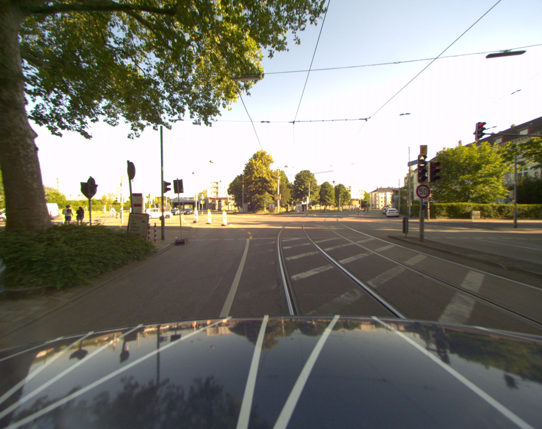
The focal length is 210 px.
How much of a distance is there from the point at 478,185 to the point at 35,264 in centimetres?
3801

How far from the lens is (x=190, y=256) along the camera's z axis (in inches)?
292

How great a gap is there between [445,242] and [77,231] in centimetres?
1382

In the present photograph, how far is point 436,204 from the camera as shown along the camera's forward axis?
27.0 meters

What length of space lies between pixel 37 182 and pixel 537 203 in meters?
43.7

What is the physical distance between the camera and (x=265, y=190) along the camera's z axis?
50416mm

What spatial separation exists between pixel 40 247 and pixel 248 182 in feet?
162

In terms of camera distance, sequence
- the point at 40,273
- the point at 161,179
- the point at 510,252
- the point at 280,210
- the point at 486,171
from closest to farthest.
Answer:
the point at 40,273 → the point at 510,252 → the point at 161,179 → the point at 486,171 → the point at 280,210

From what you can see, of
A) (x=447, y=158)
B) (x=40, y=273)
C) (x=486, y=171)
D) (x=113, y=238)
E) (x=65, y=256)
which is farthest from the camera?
(x=447, y=158)

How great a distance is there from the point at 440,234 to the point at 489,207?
22331 millimetres

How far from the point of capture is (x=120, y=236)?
6.42 meters

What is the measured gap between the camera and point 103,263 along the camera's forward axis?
4998 mm

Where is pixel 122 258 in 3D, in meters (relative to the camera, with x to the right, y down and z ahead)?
(-4.14, 1.23, 5.73)

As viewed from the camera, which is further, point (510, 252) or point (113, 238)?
point (510, 252)

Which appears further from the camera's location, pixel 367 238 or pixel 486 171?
pixel 486 171

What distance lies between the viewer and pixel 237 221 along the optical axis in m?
24.2

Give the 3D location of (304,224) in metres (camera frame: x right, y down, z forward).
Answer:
(2.98, 0.88, 19.25)

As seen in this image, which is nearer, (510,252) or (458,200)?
(510,252)

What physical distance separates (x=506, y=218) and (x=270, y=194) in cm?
3964

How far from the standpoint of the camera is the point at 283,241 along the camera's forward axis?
9.86 meters

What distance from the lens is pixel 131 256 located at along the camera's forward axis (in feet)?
19.8

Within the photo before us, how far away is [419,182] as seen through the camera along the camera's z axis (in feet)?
215

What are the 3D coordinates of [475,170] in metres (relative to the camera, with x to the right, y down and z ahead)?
(26.79, -5.76, 28.09)
